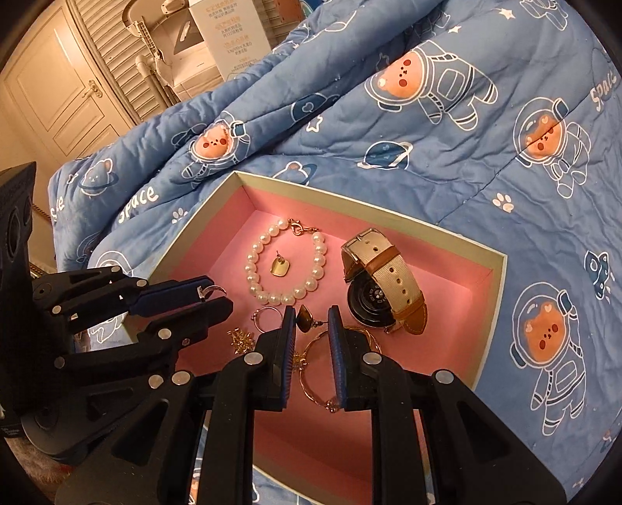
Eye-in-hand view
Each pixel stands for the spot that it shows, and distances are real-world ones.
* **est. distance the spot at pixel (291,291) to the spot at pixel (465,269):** 0.117 metres
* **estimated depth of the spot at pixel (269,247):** 0.191 metres
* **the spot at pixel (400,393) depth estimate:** 0.061 metres
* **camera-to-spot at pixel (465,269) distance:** 0.125 metres
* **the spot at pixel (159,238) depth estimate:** 0.217 metres
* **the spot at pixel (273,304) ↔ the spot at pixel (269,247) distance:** 0.049 metres
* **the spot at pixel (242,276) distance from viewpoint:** 0.183 metres
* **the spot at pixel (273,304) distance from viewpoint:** 0.163 metres
